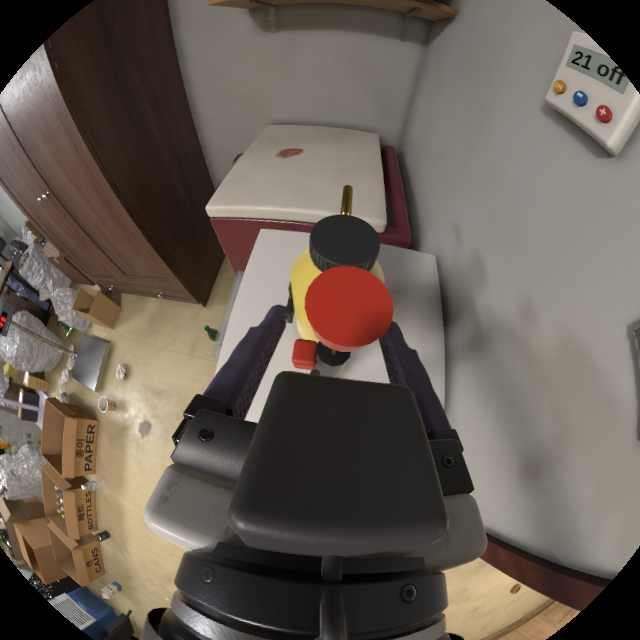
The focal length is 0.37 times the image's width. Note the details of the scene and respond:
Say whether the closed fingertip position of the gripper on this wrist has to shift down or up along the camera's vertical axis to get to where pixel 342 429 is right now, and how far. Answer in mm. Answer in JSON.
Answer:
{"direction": "down", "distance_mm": 16}

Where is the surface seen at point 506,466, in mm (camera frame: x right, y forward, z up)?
(211, 170, -166)

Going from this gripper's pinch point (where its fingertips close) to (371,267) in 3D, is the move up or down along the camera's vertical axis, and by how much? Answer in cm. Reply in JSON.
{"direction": "up", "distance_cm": 5.2}

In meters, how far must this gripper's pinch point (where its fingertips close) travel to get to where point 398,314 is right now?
0.27

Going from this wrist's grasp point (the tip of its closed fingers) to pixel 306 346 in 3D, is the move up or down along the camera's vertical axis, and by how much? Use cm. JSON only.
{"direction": "down", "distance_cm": 1.9}

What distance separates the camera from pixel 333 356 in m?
0.17

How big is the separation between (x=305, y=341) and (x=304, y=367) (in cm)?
2.2

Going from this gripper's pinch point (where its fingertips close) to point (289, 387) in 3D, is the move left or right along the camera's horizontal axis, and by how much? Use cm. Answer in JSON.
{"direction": "left", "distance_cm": 1.6}

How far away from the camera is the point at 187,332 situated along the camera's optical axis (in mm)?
1287

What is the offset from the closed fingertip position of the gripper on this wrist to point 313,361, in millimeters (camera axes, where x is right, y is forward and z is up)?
(-15, 16, -30)

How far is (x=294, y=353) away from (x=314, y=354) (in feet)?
0.05

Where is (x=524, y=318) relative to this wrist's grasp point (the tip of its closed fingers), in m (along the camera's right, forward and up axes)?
(0.225, 0.032, 0.004)

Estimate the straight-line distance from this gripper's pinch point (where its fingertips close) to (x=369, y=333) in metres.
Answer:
0.07

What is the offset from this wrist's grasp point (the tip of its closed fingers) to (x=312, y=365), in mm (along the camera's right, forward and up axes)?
(-16, 17, -34)

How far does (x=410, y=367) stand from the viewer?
111 millimetres

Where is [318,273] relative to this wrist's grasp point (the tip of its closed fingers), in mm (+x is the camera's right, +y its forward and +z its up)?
(-12, 61, 48)

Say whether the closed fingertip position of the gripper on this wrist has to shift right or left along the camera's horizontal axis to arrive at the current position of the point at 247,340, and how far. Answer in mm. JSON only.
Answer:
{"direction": "left", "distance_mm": 47}

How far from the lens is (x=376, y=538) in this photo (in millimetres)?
20

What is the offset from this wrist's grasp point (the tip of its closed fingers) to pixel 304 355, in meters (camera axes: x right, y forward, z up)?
(-0.022, 0.017, -0.026)

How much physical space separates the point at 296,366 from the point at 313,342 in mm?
25
